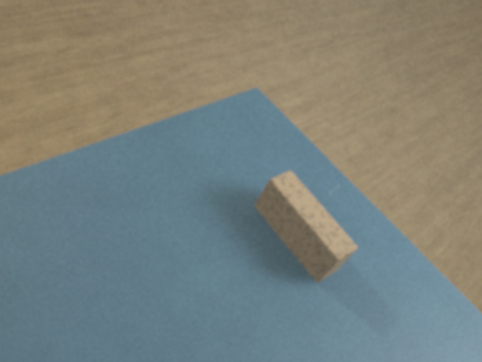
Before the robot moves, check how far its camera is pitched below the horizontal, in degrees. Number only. 46
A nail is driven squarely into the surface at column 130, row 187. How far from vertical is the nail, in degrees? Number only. 0
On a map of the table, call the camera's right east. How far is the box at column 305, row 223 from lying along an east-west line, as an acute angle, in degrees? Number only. 51
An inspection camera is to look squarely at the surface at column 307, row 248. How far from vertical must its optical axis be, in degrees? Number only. 90
